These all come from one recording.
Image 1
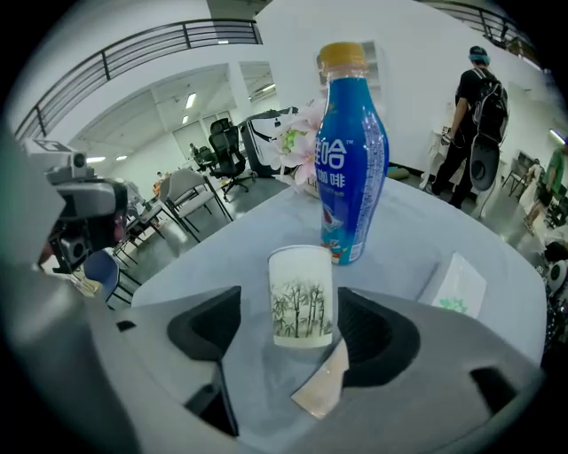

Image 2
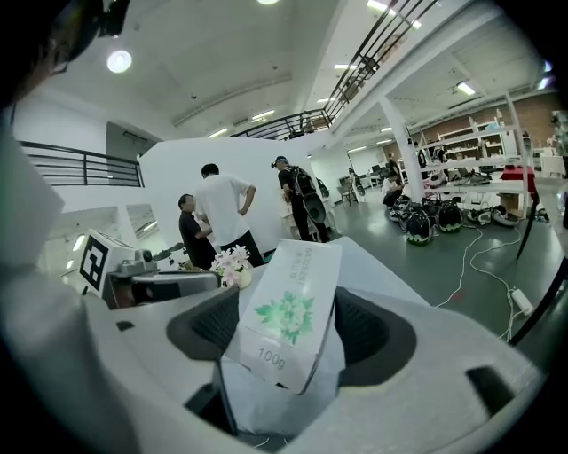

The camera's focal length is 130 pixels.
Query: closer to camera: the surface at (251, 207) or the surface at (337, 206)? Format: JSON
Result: {"answer": "surface at (251, 207)"}
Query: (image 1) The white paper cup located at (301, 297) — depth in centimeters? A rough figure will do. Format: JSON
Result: {"answer_cm": 11}
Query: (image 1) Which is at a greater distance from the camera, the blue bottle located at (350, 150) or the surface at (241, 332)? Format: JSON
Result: {"answer": "surface at (241, 332)"}
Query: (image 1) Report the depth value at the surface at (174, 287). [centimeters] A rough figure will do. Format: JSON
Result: {"answer_cm": 21}
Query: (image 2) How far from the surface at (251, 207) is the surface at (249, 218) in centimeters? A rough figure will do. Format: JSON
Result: {"answer_cm": 21}
